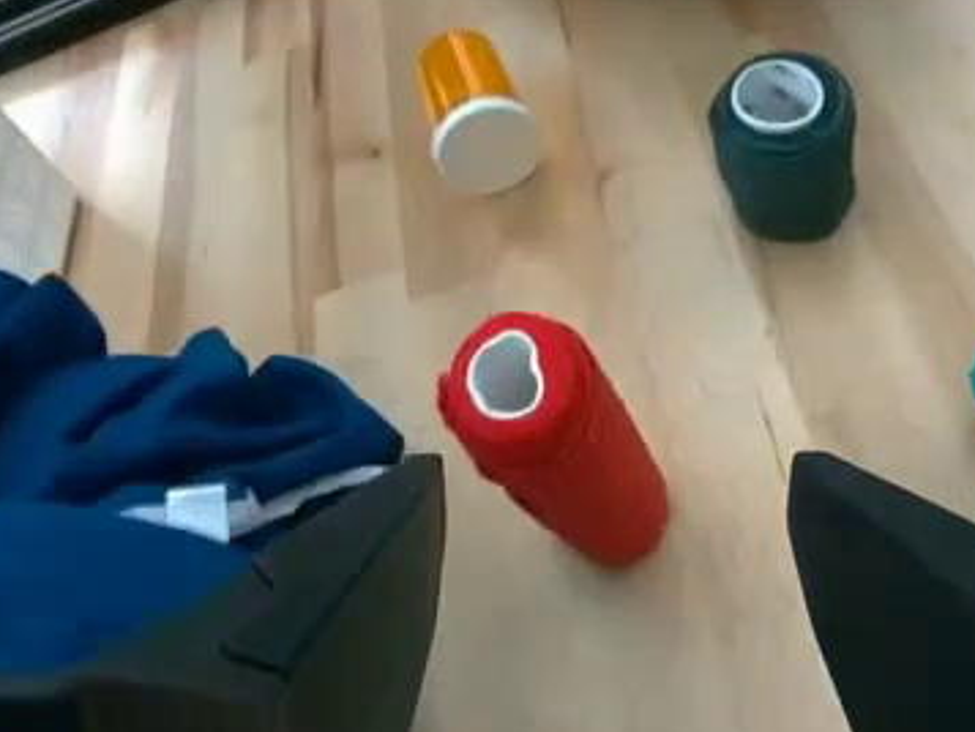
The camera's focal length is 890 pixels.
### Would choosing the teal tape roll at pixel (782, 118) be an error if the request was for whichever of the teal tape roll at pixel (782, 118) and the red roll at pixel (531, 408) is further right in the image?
no

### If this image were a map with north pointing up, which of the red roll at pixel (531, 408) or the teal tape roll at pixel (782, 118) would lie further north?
the teal tape roll

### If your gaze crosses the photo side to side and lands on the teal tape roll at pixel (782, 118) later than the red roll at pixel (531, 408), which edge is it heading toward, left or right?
right

